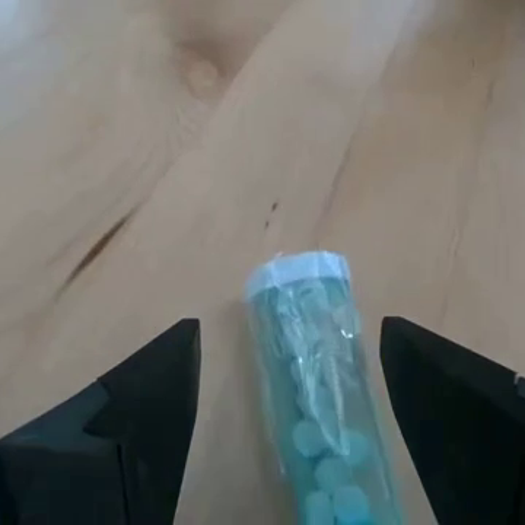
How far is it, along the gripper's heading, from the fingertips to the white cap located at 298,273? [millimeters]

approx. 13mm

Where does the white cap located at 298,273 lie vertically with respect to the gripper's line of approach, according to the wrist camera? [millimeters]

11mm up

